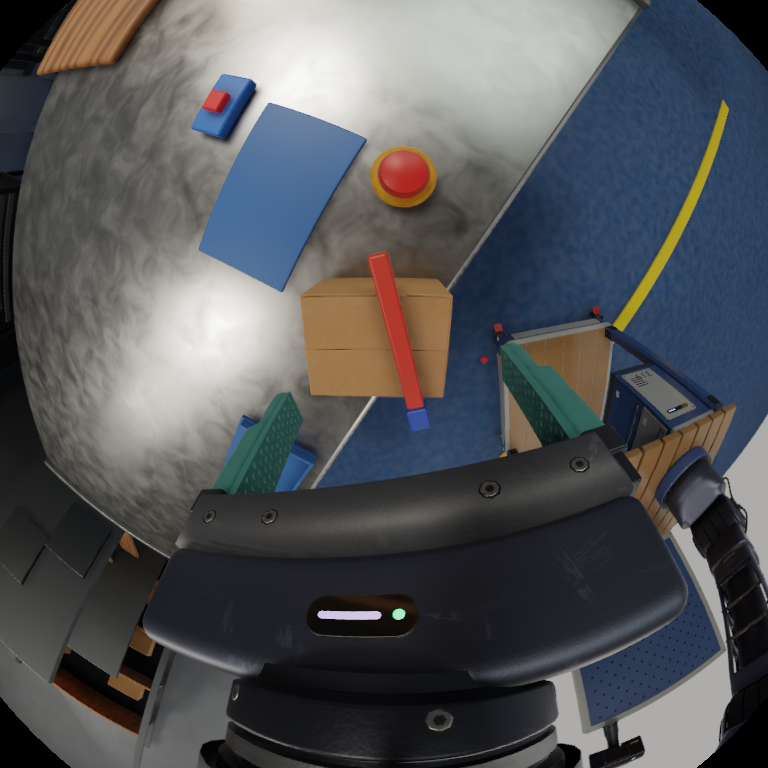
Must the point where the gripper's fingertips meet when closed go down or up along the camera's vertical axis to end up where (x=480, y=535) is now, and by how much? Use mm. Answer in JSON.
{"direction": "down", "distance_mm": 27}

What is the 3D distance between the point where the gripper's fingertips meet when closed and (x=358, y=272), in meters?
0.208

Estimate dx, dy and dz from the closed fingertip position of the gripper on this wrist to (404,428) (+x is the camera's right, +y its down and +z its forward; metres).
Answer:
(0.096, 0.221, 1.321)

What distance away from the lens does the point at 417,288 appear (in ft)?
0.855

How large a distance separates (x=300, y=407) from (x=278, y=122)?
0.367 metres

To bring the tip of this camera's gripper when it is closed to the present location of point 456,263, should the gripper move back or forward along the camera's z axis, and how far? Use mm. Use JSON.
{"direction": "forward", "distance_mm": 154}

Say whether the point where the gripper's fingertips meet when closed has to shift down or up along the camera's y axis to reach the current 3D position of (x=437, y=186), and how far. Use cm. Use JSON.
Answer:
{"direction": "up", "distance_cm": 21.0}

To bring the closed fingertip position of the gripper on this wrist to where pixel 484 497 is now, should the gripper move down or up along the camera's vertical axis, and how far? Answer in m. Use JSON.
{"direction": "down", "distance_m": 0.022}

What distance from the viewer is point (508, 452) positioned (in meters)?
1.317

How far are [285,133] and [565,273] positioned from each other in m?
1.236

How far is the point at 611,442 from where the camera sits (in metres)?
0.066

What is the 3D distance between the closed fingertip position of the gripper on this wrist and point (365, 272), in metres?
0.207

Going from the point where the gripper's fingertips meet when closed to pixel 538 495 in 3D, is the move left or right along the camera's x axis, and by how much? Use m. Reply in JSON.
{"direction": "right", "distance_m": 0.024}

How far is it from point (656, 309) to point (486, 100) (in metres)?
1.601

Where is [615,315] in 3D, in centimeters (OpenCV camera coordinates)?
(113.3, -33.5, 112.8)

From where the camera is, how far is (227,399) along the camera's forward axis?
404 mm

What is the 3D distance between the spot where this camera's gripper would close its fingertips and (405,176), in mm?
210

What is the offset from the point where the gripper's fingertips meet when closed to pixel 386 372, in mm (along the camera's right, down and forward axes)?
(-3, -11, 119)

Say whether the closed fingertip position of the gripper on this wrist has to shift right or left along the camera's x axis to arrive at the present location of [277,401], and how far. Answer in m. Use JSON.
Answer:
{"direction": "left", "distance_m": 0.061}

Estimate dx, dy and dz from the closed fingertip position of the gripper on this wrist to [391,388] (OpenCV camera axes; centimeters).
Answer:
(0.1, 0.4, 12.7)
